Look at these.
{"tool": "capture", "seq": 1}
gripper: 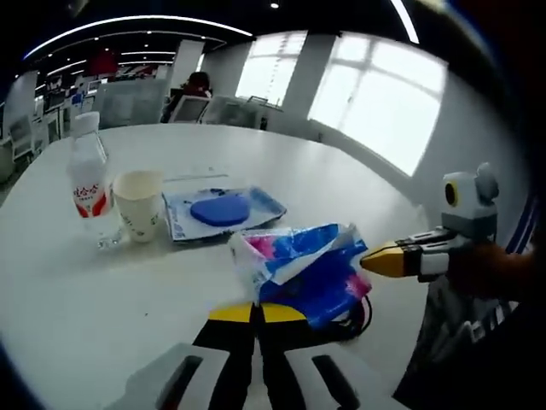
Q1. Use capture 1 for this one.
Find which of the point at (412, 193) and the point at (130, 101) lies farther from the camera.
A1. point at (412, 193)

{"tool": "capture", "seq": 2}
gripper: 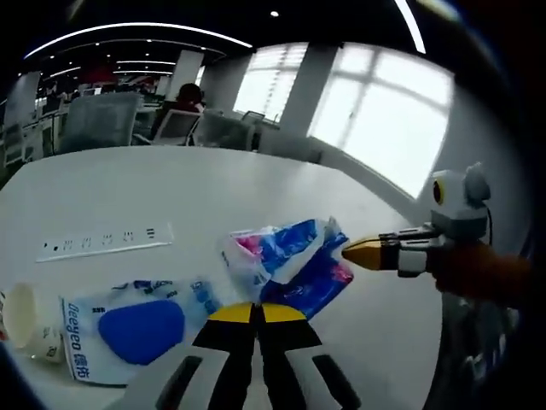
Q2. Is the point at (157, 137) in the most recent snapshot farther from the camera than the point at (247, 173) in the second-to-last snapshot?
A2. Yes

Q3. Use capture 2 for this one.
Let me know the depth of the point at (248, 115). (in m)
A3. 2.64

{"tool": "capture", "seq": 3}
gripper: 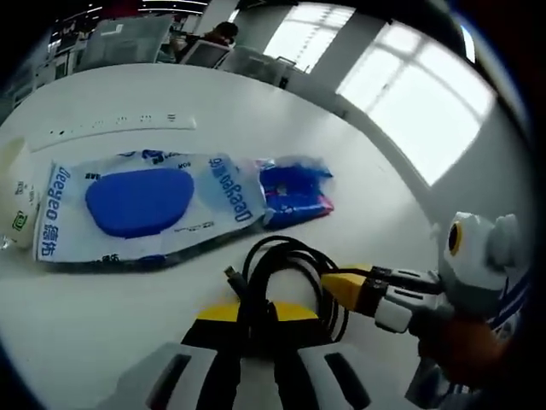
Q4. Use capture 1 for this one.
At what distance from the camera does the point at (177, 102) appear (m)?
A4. 1.43

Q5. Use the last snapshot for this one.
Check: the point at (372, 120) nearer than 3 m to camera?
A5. Yes

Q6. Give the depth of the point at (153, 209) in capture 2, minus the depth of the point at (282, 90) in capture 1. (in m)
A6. -2.31

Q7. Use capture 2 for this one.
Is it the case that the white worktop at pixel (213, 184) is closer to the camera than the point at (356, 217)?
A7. Yes

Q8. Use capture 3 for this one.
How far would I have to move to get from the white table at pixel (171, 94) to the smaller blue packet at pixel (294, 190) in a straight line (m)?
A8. 0.34

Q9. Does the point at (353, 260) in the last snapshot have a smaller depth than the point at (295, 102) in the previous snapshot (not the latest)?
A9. Yes

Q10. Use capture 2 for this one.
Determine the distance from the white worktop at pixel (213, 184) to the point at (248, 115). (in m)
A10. 2.67

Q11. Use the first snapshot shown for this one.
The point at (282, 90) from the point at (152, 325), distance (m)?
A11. 3.46

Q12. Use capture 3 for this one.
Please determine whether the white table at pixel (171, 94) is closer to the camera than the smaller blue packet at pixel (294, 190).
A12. No

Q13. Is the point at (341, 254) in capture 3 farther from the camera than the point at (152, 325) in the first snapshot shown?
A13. Yes

